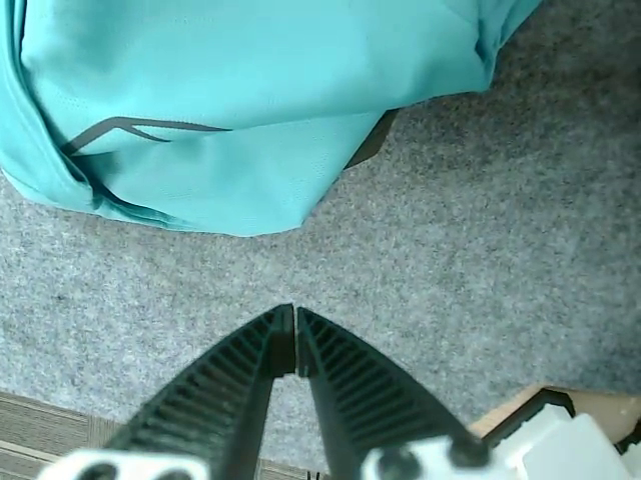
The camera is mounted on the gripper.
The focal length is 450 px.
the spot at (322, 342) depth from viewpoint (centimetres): 12
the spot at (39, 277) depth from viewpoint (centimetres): 26
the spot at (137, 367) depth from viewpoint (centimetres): 27
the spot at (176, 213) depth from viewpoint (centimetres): 21
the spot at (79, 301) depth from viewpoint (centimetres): 26
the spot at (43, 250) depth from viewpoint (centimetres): 26
